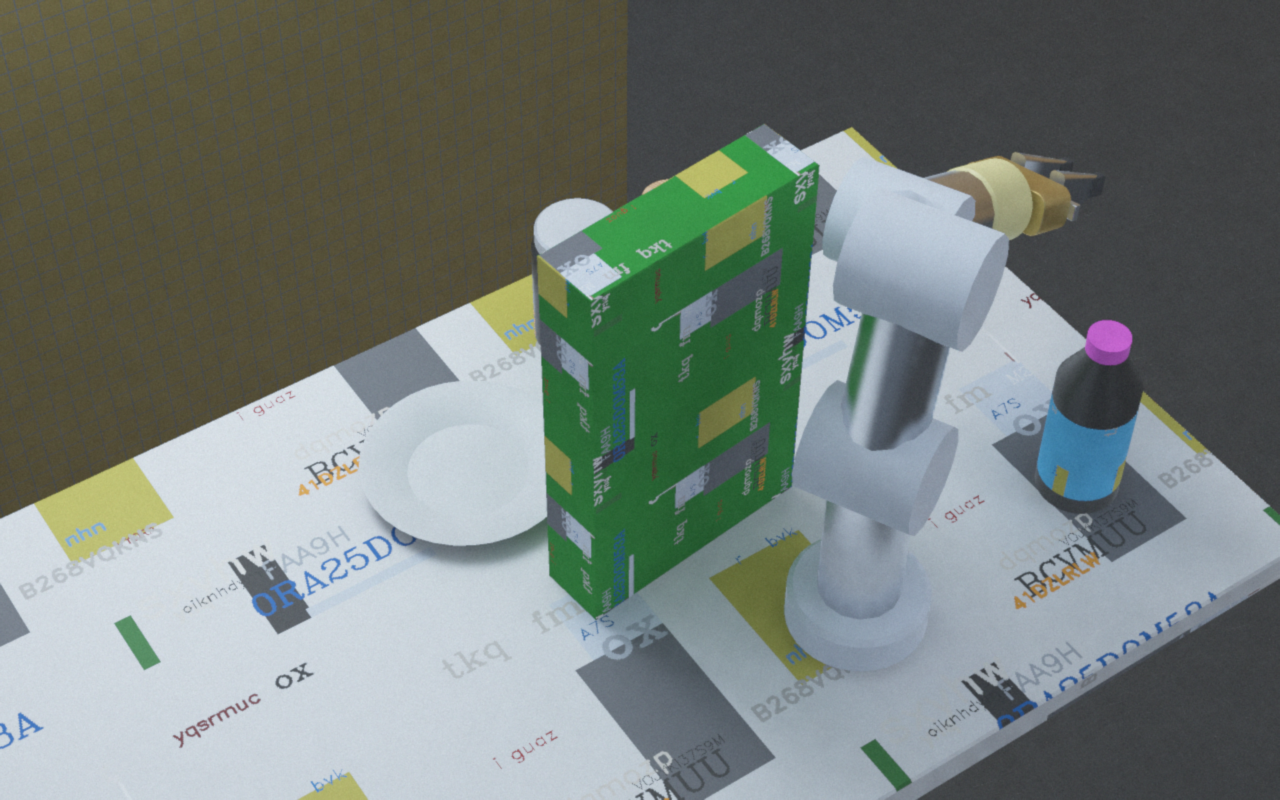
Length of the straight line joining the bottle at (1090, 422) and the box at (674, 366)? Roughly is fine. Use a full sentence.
The estimated distance from the box at (674, 366) to the bottle at (1090, 422) is 1 foot.

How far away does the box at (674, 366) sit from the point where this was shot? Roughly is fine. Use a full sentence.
Judging by eye, the box at (674, 366) is 5 feet from the camera.

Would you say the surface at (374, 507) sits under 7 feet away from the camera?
Yes

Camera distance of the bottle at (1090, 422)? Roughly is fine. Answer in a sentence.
The distance from the camera to the bottle at (1090, 422) comes out to 5 feet.

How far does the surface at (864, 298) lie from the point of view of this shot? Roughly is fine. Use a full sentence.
The surface at (864, 298) lies at roughly 4 feet from the camera.

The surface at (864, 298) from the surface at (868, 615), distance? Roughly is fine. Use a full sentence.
In the real scene, the surface at (864, 298) and the surface at (868, 615) are separated by 1 foot, point to point.

